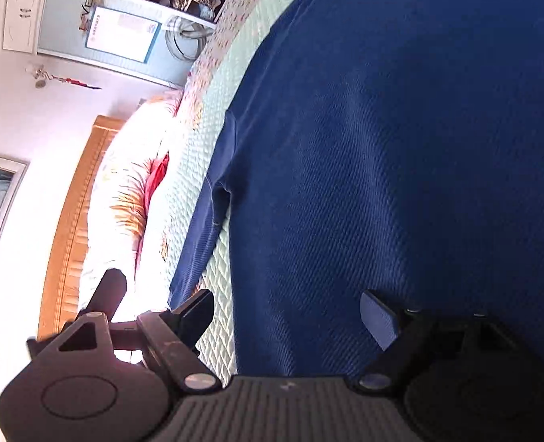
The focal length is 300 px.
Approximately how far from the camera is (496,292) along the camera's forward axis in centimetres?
8.4

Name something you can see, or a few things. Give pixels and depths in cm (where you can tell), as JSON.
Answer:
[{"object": "wooden headboard", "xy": [73, 219], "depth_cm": 132.0}, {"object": "sleeve", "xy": [205, 211]}, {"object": "sweater", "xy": [408, 143], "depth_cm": 13.9}]

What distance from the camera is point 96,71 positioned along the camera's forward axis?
199.9 cm

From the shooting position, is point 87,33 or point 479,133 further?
point 87,33

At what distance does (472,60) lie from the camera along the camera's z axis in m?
0.107

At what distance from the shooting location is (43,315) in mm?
1039

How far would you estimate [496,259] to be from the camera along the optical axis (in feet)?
0.293

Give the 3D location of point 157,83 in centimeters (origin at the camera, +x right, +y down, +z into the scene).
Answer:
(-103.5, -122.4, 231.8)

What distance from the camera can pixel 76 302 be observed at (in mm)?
1149

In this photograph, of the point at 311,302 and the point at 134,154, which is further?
the point at 134,154

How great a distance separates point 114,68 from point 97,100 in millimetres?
452

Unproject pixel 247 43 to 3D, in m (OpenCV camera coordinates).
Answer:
(-0.054, -0.356, 0.519)

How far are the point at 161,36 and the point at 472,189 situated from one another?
2.552 metres

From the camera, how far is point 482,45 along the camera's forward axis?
0.331ft

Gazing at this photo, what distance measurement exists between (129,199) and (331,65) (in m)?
1.089

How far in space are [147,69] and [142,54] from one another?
0.515 ft

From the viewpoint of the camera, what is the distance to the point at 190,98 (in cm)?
114.9

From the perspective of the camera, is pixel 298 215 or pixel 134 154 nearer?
pixel 298 215
